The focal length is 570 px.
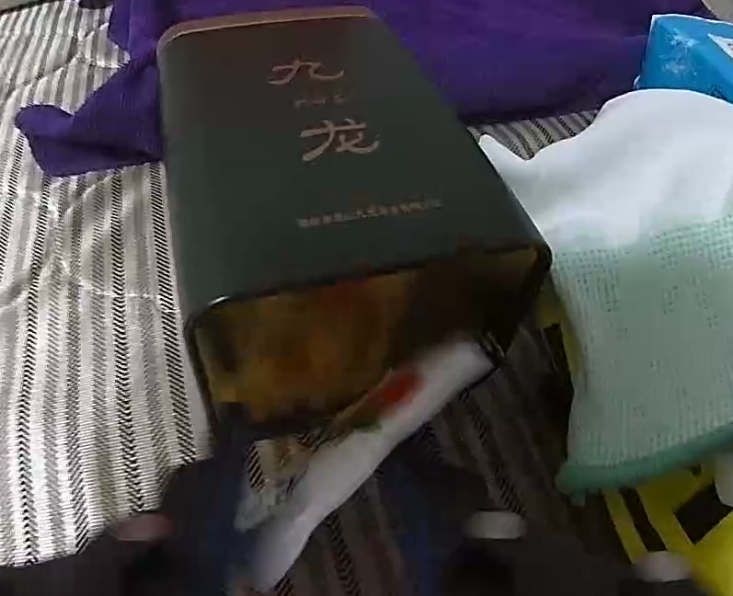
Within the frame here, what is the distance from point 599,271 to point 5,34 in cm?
36.0

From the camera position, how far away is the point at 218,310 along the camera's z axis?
0.323 feet

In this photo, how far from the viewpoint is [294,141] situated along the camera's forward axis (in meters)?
0.12

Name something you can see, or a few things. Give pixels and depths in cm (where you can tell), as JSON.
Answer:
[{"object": "dark green tin", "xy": [324, 188], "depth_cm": 11.6}, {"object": "white cloth", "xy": [662, 160], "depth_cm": 12.8}, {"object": "white snack sachet", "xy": [359, 436]}, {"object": "mint-green cloth", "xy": [690, 338], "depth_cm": 11.0}]

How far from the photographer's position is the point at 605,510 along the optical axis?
0.467 feet

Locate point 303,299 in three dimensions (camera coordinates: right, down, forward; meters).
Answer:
(-0.012, 0.000, 0.103)

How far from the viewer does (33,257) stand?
176 millimetres

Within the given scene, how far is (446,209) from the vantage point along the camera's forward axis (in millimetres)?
116

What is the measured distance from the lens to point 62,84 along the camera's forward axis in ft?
0.80

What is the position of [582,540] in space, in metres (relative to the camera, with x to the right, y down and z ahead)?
(0.060, 0.066, 0.137)

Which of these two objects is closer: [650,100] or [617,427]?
[617,427]

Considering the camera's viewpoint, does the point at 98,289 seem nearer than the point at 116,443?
No

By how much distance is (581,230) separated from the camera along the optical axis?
0.444ft

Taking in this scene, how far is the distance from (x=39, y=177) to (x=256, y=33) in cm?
11.5

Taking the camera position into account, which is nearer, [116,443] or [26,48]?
[116,443]

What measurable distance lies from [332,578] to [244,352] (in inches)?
2.45

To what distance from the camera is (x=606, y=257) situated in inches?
5.02

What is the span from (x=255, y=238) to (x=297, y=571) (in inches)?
3.20
